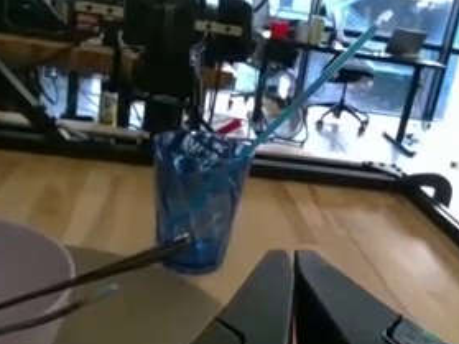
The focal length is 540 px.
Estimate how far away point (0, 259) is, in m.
0.349
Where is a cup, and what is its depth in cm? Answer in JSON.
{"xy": [201, 165], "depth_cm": 43.7}
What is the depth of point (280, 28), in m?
3.942
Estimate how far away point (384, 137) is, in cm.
453.8
